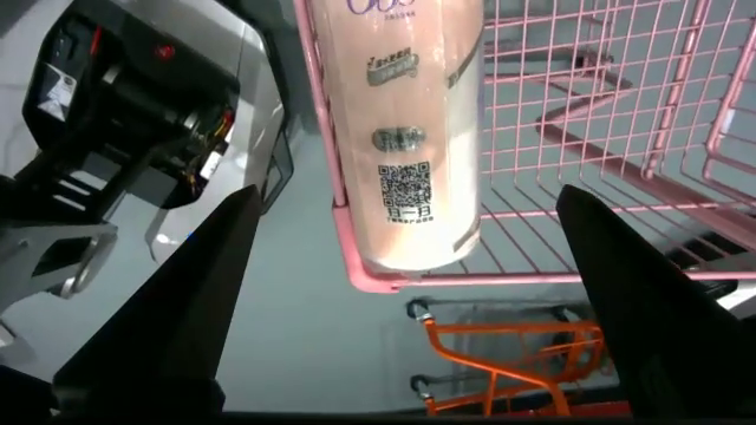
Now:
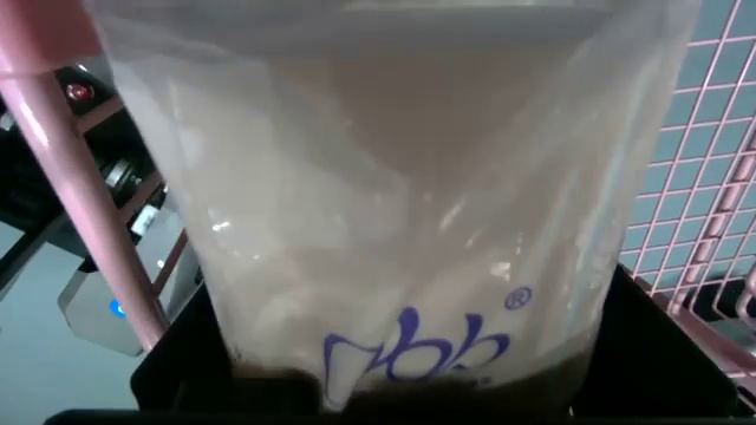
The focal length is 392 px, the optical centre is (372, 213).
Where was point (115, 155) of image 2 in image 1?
[188, 107]
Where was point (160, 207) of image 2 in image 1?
[223, 153]
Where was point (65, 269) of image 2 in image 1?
[141, 220]
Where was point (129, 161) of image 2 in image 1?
[197, 115]
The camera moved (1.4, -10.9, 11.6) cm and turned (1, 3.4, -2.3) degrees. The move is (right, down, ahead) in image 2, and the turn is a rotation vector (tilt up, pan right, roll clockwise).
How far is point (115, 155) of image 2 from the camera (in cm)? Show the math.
In image 1: (188, 107)
Lens distortion: small
Without the rotation = (188, 107) rotated by (-1, -3.4, 2.3) degrees = (164, 103)
Disparity in y = 103 - 155 = -52 px
Pixels from centre = 103 - 213 = -110 px
Depth = (focal length × move down - pixels from centre × move ahead) / disparity = (392 × (-10.9) - (-110) × 11.6) / (-52) = (-4272.8 - (-1276)) / (-52) = -2996.8 / (-52) = 57.6 cm
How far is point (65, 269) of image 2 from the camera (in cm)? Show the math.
In image 1: (141, 220)
Lens distortion: small
Without the rotation = (141, 220) rotated by (-1, -3.4, 2.3) degrees = (108, 217)
Disparity in y = 217 - 269 = -52 px
Pixels from centre = 217 - 213 = 4 px
Depth = (focal length × move down - pixels from centre × move ahead) / disparity = (392 × (-10.9) - 4 × 11.6) / (-52) = (-4272.8 - 46.4) / (-52) = -4319.2 / (-52) = 83.1 cm
